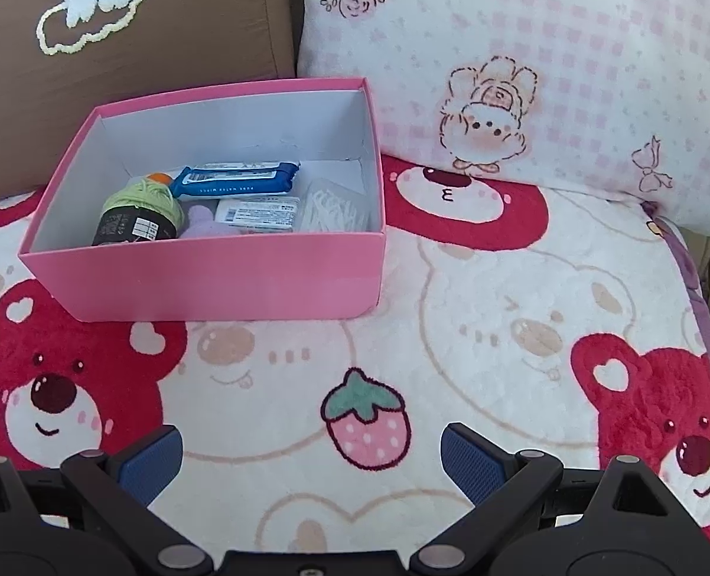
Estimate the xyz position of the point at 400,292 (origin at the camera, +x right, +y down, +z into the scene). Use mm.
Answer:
(40, 4, 382)

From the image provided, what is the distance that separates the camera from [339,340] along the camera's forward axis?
0.358 metres

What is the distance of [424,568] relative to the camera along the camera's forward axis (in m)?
0.052

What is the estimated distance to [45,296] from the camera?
0.377m

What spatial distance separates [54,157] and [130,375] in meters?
0.313

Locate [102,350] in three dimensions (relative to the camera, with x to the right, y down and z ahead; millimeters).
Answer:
(-225, 53, 344)

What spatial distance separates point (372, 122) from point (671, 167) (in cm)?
37.1

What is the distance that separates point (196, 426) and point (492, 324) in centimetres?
25.8

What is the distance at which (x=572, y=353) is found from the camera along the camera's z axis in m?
0.349

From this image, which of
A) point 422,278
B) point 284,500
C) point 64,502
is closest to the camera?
point 64,502

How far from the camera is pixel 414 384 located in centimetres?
33.4

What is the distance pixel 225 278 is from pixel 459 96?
0.292m

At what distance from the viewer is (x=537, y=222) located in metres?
0.437

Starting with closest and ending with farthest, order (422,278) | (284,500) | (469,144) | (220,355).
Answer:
(284,500) < (220,355) < (422,278) < (469,144)

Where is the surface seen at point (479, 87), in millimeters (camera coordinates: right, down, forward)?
(129, -204, 401)

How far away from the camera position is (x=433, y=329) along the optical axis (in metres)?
0.363

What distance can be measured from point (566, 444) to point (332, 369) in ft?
0.649

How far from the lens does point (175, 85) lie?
1.289 ft

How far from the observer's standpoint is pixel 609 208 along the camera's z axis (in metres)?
0.460

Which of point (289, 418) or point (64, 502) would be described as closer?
point (64, 502)

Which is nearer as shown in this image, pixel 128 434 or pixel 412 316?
pixel 128 434

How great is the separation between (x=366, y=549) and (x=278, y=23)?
474 millimetres
